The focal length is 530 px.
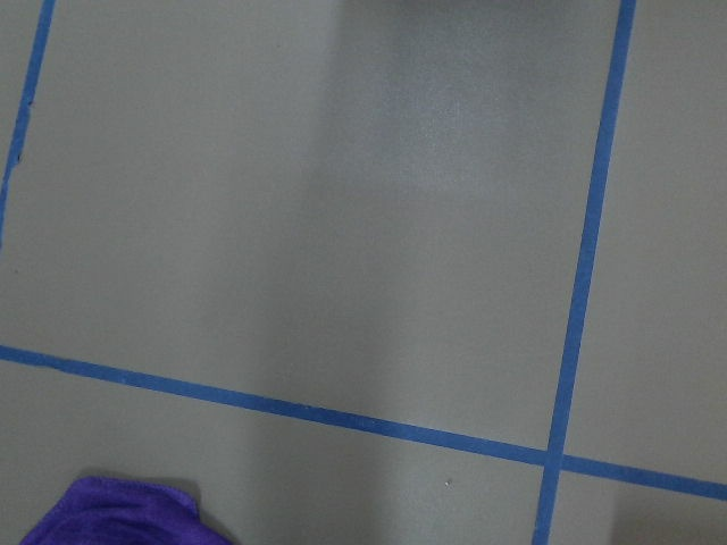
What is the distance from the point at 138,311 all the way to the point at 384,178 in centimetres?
19.0

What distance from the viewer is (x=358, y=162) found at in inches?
13.91

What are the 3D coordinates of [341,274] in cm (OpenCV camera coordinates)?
(-1.6, 0.2, 35.0)

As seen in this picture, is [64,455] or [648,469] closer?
[648,469]

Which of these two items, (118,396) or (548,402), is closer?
(548,402)

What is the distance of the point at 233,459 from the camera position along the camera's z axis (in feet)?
1.143

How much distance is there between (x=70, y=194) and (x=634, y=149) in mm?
382

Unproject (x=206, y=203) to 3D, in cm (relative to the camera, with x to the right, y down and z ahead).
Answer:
(-10.9, -4.6, 35.9)

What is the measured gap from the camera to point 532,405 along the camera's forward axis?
1.101ft

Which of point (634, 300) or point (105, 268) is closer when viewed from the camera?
point (634, 300)

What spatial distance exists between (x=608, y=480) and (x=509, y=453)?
63mm

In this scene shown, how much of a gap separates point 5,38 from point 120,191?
14.7 centimetres

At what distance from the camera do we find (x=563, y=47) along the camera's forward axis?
1.141ft

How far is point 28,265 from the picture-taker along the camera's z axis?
0.366 meters

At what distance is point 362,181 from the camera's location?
0.352 m

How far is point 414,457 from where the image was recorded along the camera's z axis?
339 mm

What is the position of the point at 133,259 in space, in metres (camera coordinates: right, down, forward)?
(-0.159, -0.008, 0.361)

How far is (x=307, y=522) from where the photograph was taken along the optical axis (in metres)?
0.342

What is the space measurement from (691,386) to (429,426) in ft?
0.544

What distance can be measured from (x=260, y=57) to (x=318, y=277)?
15.8 centimetres

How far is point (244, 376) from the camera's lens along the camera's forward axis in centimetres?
35.1
